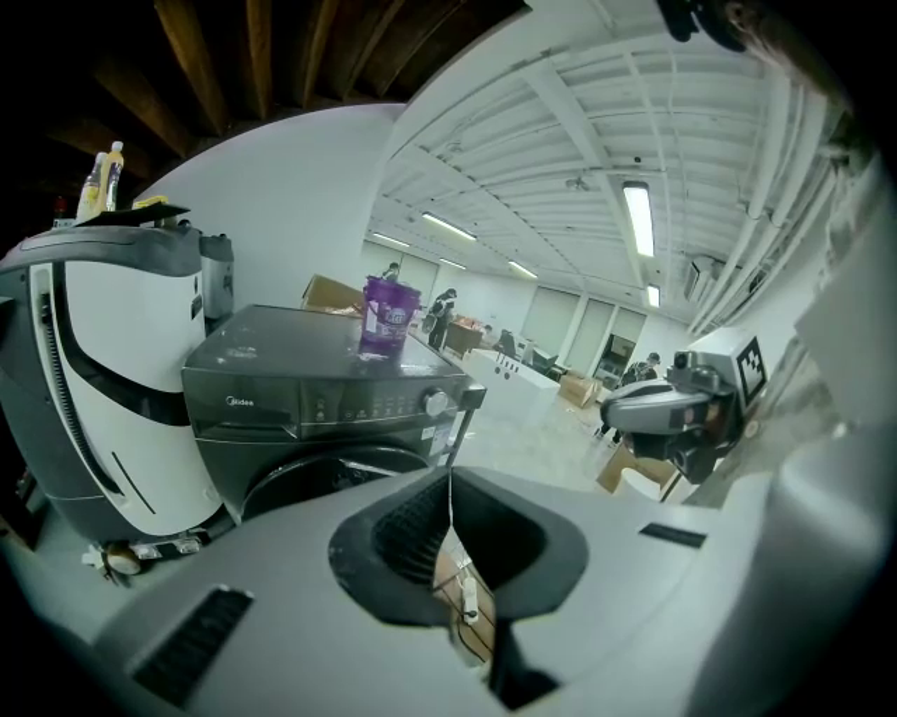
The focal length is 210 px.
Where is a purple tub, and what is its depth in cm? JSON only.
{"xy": [390, 304], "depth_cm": 56.8}
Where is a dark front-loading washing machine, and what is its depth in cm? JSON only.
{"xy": [297, 415], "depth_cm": 32.9}
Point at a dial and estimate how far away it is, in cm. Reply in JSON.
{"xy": [435, 399], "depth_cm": 49.8}
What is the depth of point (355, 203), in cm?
139.3
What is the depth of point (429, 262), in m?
5.32
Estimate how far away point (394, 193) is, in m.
3.42
